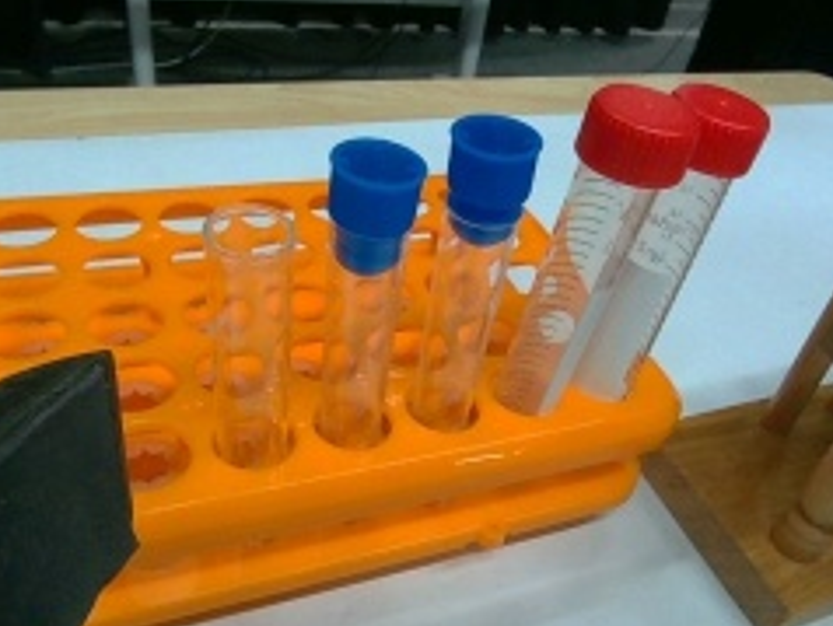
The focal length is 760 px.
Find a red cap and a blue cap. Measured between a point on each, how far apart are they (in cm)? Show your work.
Red cap: pixel (642, 127), depth ≈ 13.1 cm
Blue cap: pixel (379, 169), depth ≈ 12.8 cm
Gap in the image plane ≈ 4.6 cm
Depth gap = 13.1 - 12.8 = 0.3 cm
Straight-line distance = √(gap in the image plane² + depth gap²) = √(4.6² + 0.3²) = 4.6 cm
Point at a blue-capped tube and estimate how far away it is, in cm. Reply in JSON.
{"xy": [495, 145], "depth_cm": 13.5}
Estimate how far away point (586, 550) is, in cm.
21.6
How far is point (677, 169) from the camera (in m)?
0.136
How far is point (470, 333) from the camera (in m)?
0.159
